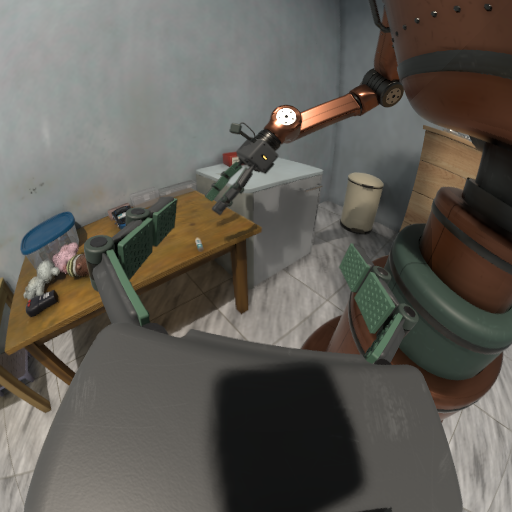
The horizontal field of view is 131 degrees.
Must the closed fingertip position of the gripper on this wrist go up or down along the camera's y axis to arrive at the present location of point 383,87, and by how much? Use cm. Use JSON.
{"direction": "up", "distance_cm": 44.4}

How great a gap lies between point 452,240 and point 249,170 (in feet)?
1.382

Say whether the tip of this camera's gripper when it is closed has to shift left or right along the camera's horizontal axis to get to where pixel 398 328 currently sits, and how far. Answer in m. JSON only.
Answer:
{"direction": "right", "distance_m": 0.065}

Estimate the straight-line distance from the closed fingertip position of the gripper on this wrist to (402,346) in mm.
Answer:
277

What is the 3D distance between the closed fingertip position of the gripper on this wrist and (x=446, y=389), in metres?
0.341

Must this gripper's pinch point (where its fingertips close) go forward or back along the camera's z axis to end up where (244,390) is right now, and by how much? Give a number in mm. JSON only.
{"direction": "back", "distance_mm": 132}

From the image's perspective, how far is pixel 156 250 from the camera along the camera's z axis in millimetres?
589

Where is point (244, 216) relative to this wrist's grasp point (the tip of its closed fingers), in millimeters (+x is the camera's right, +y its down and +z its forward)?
(-48, -127, 637)

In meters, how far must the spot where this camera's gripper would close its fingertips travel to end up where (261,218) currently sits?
0.688

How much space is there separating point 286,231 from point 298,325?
1.348 feet

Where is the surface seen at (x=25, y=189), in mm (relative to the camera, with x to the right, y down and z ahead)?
(-861, -248, 492)

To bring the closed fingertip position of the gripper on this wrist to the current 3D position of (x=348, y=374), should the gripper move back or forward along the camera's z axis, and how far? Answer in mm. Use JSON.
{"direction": "back", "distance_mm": 124}

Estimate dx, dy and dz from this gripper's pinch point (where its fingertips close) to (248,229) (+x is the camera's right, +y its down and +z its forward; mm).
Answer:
(-29, -63, 503)

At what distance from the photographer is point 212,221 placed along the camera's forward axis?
2.351 ft

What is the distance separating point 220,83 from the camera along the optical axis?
0.814 m

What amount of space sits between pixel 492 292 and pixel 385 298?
0.738 ft

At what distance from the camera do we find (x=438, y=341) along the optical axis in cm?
20.8

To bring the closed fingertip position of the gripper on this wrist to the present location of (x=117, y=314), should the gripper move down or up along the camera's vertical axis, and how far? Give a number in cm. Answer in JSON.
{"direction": "down", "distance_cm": 3.8}

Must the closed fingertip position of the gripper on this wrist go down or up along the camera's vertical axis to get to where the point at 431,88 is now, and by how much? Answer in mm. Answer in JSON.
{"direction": "up", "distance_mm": 154}

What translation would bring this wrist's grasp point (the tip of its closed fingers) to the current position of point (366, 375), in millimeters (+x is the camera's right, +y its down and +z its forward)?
(21, 47, -124)
